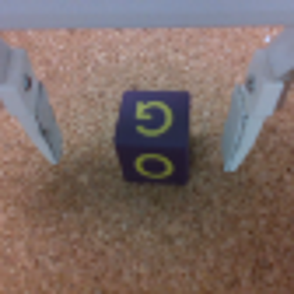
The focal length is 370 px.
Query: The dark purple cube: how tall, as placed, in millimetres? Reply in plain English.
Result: It stands 35 millimeters high.
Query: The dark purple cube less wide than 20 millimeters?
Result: no
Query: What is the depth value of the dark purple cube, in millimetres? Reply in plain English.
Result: I'd estimate 171 millimeters.
